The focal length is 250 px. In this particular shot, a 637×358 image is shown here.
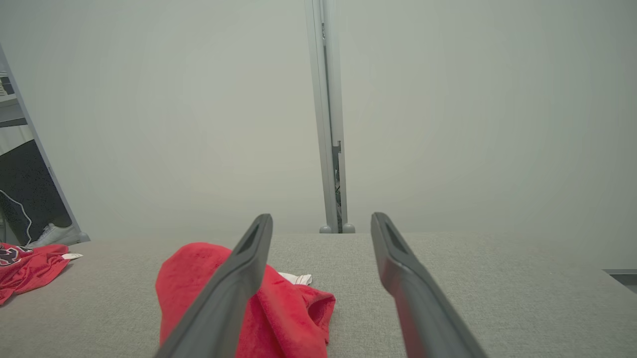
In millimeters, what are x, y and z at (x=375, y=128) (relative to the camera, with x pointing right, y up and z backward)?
(153, 192, -655)

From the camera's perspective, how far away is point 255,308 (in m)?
0.172

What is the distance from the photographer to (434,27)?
554 mm

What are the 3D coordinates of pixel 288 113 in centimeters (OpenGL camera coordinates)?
(-8.1, 23.6, -66.6)

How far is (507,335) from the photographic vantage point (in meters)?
0.230

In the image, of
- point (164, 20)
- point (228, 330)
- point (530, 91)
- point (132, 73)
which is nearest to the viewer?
point (228, 330)

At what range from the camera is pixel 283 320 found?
17.2cm

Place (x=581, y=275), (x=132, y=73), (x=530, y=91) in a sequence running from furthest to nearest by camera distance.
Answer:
(x=132, y=73) → (x=530, y=91) → (x=581, y=275)

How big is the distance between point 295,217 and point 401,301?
70.5 cm

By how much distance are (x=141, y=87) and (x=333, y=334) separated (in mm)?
826

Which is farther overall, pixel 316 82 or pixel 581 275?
pixel 316 82

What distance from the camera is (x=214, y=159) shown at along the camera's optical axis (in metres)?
0.740

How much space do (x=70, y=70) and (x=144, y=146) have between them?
302 millimetres

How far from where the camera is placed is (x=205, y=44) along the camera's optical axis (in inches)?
24.84

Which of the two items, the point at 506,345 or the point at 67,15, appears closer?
the point at 506,345

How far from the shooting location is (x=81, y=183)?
833 millimetres

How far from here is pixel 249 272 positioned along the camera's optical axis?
0.264 ft

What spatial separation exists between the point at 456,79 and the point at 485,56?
75 mm

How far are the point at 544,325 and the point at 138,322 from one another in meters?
0.442

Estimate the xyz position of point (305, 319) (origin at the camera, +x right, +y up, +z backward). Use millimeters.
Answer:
(-10, -94, -191)

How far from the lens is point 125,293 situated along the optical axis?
1.108 ft

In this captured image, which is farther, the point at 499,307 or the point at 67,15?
the point at 67,15

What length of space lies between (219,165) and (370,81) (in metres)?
0.491
